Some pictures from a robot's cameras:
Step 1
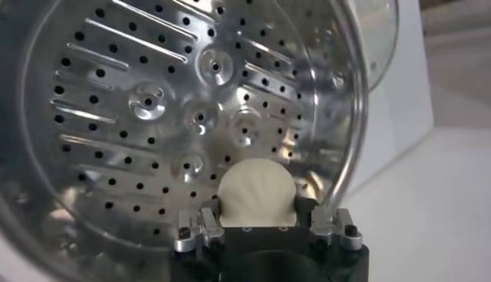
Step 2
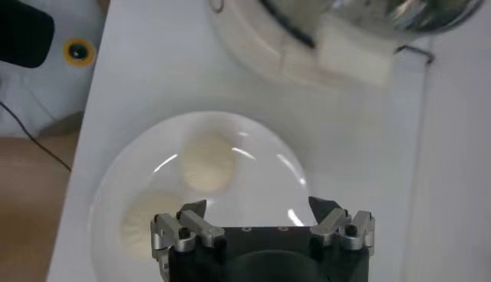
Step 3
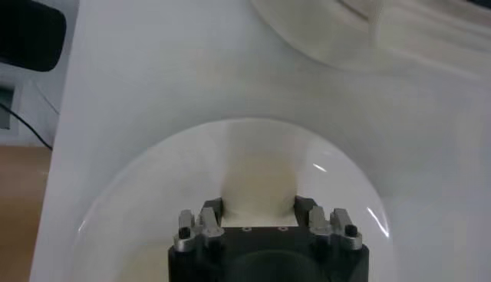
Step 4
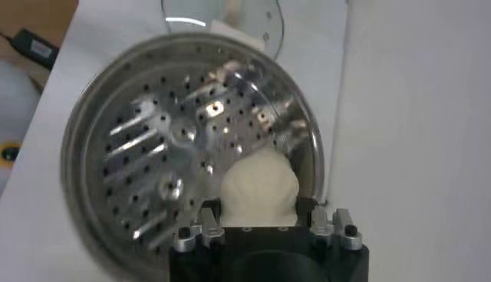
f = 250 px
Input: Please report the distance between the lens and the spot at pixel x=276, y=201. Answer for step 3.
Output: 24.7 cm
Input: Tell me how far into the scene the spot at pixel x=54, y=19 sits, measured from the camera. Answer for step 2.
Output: 73.3 cm
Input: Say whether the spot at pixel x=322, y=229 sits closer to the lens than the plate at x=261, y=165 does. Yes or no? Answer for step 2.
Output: yes
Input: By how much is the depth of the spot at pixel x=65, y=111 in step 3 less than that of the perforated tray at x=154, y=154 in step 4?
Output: 10.0 cm
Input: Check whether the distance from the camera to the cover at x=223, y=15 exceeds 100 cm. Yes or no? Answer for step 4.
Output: no
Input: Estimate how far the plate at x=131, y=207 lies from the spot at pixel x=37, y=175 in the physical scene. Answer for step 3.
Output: 89.2 cm
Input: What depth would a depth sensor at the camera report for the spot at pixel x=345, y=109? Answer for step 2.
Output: 45.7 cm
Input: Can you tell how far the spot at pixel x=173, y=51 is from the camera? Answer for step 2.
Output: 36.4 cm
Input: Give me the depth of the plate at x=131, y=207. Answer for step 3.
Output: 21.8 cm
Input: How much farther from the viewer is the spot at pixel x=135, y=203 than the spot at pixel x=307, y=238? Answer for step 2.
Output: 18.2 cm
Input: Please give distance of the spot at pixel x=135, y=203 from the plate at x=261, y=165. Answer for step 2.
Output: 18.5 cm
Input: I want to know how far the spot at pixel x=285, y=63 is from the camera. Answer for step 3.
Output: 26.5 cm
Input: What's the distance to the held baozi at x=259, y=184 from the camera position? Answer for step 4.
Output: 23.7 cm
